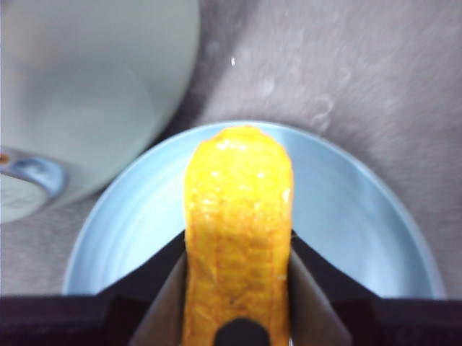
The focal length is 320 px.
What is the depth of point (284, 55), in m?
0.224
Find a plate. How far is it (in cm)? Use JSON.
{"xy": [347, 215], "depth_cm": 17.7}
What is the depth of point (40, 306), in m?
0.055
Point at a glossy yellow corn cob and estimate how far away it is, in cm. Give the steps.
Pixel: (238, 179)
Edges: (185, 235), (289, 237)
Span in the image = sqrt((289 - 185)**2 + (237 - 235)**2) = 104 px
Actual span ~ 3.2 cm
Depth = focal length * actual span / span in the image = 320 * 3.2 / 104 = 9.8 cm
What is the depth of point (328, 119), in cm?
20.1
